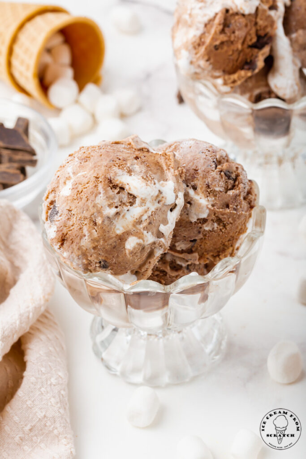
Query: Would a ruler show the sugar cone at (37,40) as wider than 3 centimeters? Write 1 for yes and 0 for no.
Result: 1
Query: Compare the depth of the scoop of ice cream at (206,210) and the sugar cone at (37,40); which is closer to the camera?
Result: The scoop of ice cream
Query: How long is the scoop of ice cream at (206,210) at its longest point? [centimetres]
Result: ~5.2 centimeters
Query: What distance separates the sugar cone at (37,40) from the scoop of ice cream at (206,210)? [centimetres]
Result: ~21.4 centimeters
